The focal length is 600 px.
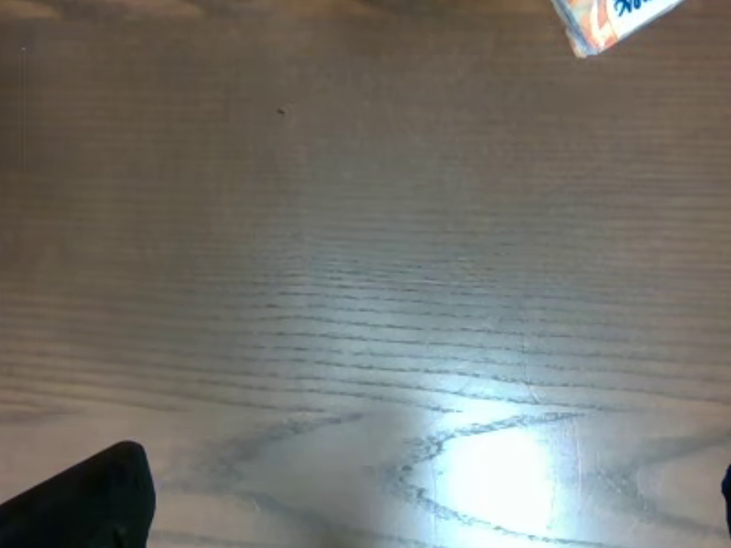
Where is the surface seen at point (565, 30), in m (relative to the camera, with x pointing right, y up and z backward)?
(0.083, 0.101, -0.238)

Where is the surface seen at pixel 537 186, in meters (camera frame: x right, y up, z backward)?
(0.076, 0.039, -0.256)

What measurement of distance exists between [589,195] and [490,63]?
0.072 meters

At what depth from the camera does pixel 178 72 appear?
264 millimetres

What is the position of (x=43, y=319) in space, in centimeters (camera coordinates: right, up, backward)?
(-15.3, -2.2, -30.2)

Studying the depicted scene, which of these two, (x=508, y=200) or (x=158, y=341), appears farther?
(x=158, y=341)

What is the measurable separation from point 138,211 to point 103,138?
0.035 m

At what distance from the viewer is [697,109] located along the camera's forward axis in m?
0.239

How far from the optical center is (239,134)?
0.267 meters

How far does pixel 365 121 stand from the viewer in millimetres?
259

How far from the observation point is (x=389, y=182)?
26.4 cm

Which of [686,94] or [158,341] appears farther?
[158,341]

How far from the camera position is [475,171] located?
10.15 inches

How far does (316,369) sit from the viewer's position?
0.292 metres

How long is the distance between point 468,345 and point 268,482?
0.126 metres

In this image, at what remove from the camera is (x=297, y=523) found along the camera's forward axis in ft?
1.034

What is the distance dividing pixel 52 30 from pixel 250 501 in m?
0.238

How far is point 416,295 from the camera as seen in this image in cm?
27.6

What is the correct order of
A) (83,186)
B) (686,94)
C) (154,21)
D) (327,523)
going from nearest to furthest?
(686,94), (154,21), (83,186), (327,523)

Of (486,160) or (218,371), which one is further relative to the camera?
(218,371)

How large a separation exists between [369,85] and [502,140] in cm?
6.2

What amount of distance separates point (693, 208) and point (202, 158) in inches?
8.63

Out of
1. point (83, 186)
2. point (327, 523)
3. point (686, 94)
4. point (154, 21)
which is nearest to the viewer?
point (686, 94)
